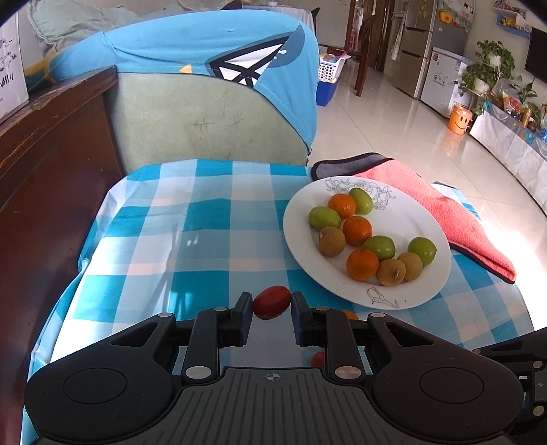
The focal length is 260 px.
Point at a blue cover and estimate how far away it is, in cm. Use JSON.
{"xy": [194, 42], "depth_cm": 24.8}
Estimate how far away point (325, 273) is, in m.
0.234
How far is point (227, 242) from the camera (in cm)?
27.1
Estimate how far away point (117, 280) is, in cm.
22.7
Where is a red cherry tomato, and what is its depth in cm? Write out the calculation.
Pixel: (271, 302)
Edges: (263, 290), (280, 314)
Span in the image = √((280 − 263)² + (314 − 290)²) = 29 px
Physical span ≈ 1.7 cm
Distance from the camera = focal length × physical span ÷ span in the image = 260 × 1.7 ÷ 29 = 15.2 cm
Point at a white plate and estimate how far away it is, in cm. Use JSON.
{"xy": [434, 274], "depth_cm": 23.4}
